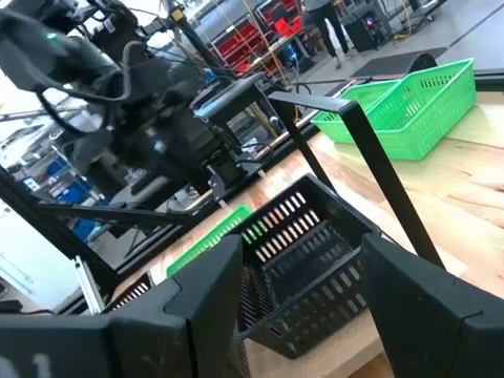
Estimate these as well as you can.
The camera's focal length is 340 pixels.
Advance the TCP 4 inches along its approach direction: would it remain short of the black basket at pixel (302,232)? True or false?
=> true
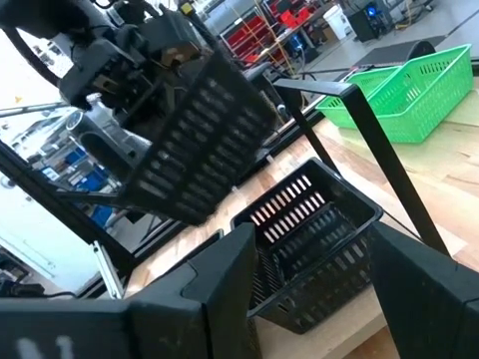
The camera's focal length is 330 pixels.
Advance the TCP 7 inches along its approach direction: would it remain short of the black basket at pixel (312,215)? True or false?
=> true
